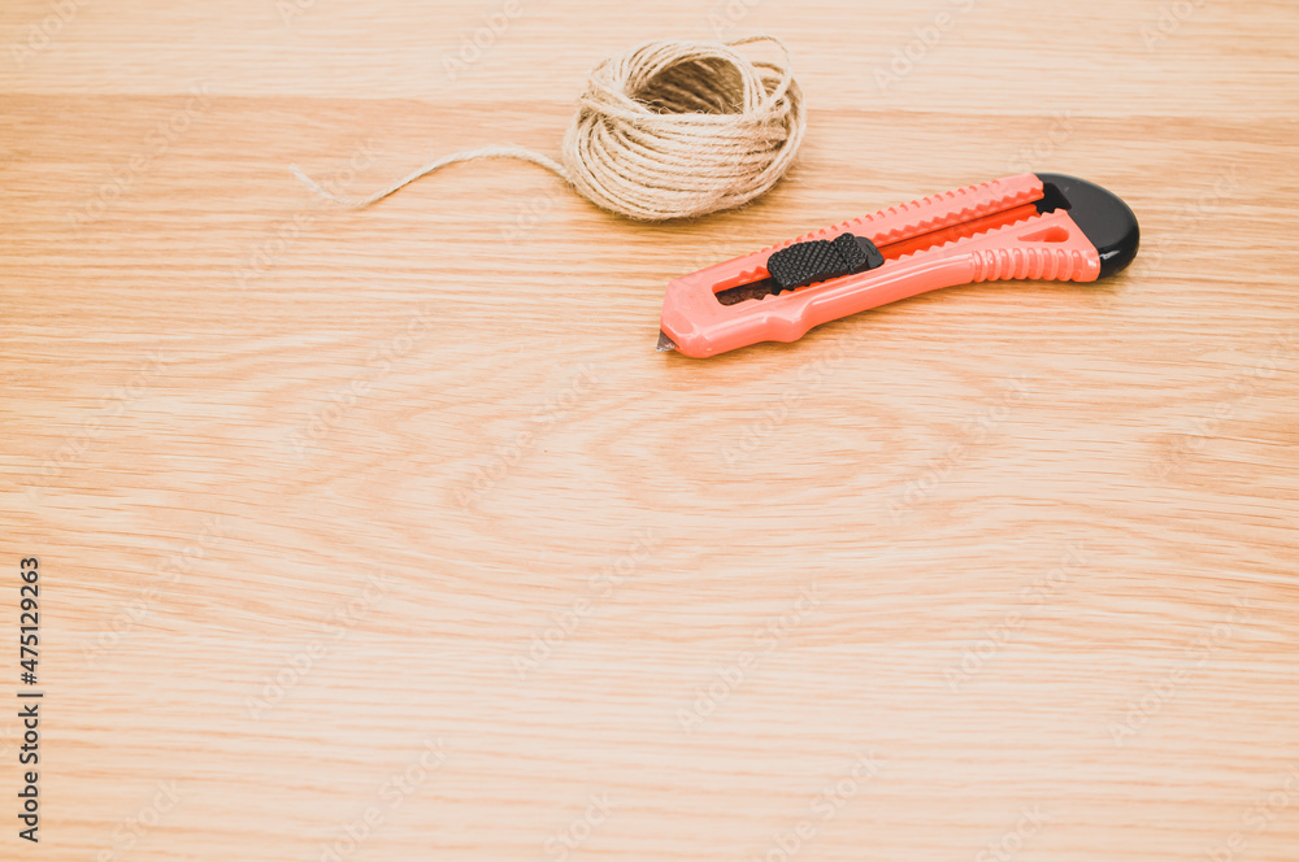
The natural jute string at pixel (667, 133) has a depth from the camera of 371 mm.
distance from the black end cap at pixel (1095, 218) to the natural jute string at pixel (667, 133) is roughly 123 mm
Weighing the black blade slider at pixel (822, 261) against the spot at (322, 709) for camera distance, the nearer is the spot at (322, 709).
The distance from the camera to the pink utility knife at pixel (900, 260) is 365 mm.
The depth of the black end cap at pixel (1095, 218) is 376 mm.
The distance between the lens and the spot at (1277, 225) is 393 mm.
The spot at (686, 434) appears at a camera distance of 350 mm.
